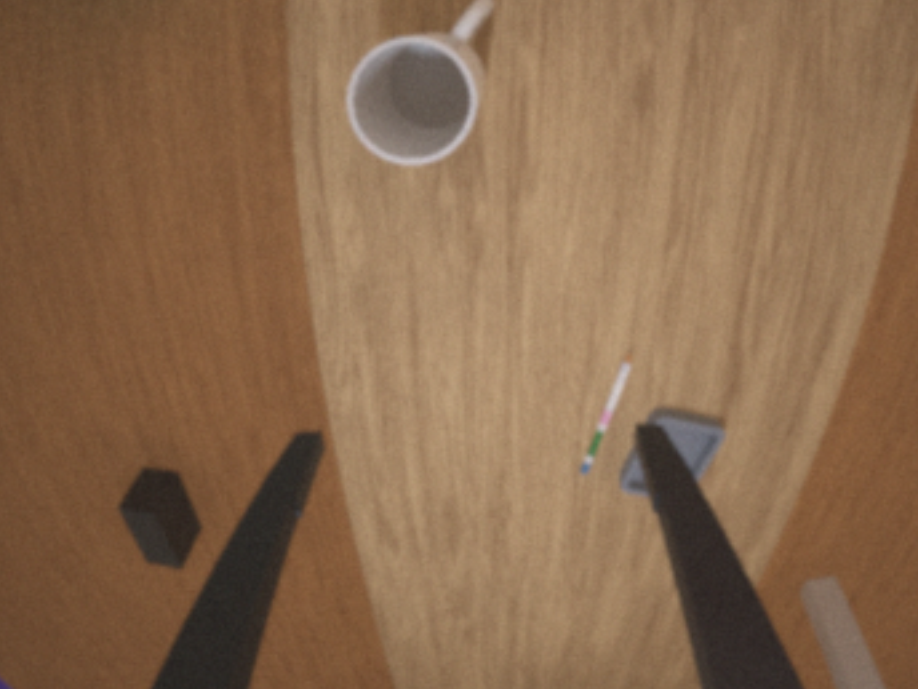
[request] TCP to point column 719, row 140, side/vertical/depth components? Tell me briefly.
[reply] Estimate: 171mm to the right, 17mm up and 314mm forward.
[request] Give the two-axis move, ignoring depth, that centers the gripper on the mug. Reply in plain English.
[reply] Needs 52mm to the left and 51mm up to point at the mug.
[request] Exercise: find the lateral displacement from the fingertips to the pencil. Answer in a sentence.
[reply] It comes to 97mm to the right.
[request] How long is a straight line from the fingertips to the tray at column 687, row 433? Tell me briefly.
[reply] Something like 445mm.
